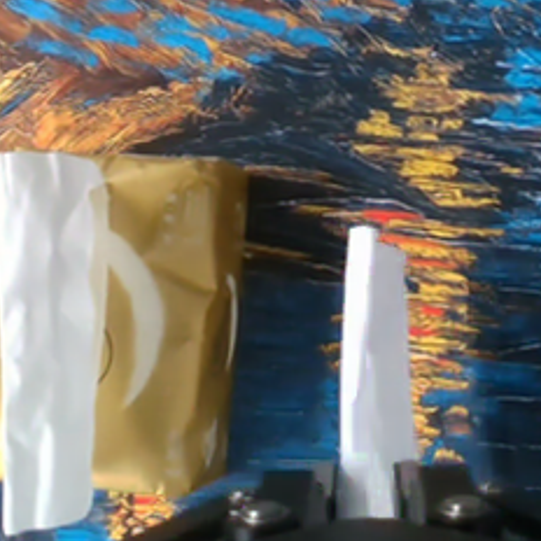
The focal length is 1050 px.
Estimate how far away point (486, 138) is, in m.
0.450
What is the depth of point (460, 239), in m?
0.447
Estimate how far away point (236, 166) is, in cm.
43.7
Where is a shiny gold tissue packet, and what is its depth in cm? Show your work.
Position in the image: (176, 204)
Edges: (170, 159), (170, 495)
Apparent size = 495 − 159 = 336 px
Real size ≈ 12.8 cm
Depth = focal length × real size / apparent size = 1050 × 12.8 / 336 = 40.0 cm
